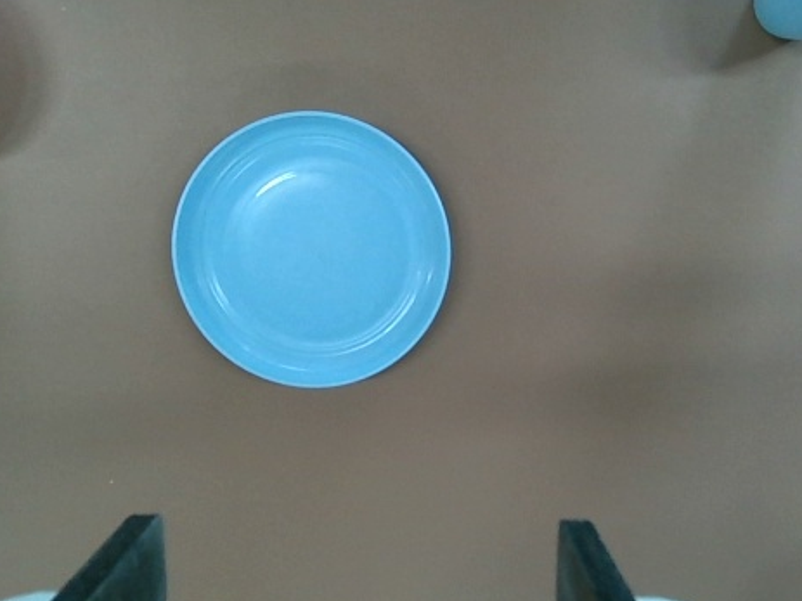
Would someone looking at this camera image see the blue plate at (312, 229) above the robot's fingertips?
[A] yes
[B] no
A
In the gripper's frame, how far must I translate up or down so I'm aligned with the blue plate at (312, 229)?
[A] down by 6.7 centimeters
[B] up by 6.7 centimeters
B
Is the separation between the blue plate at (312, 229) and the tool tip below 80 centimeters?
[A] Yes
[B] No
A
